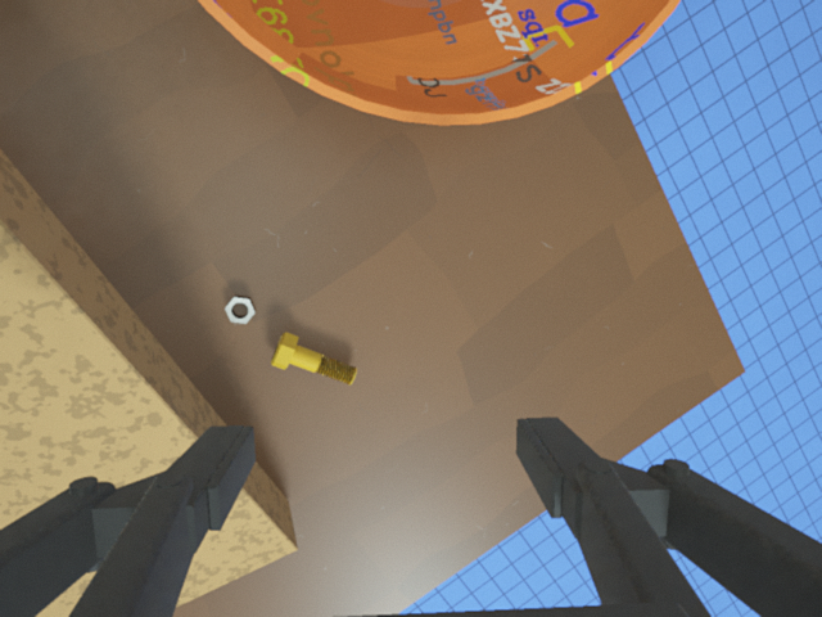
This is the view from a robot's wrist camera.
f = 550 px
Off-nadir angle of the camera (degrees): 17°
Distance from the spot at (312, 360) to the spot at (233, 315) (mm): 35 mm
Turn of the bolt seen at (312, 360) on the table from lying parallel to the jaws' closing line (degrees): 25°
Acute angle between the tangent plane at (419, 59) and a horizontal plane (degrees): 40°
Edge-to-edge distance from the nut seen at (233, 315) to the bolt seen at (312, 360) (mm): 13 mm
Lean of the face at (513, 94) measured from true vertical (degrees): 28°
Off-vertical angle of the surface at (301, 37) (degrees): 43°
